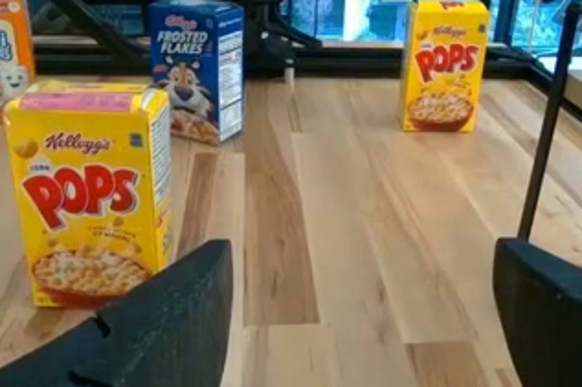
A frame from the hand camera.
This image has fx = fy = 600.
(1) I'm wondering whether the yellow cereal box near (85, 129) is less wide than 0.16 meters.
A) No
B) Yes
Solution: B
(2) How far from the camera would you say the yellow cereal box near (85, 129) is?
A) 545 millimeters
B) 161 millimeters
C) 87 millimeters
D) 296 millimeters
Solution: D
